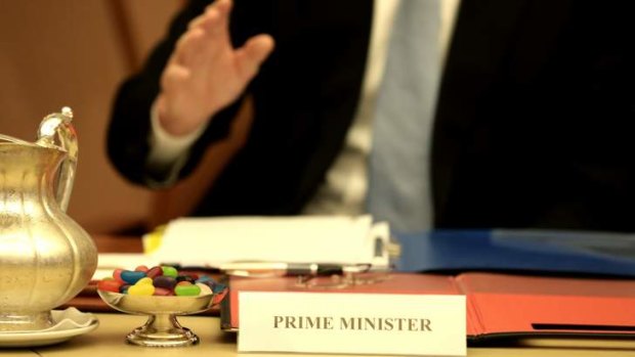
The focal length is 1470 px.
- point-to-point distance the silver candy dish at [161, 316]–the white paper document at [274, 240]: 0.46 m.
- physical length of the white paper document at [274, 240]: 0.26 m.
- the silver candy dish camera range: 1.27 m.
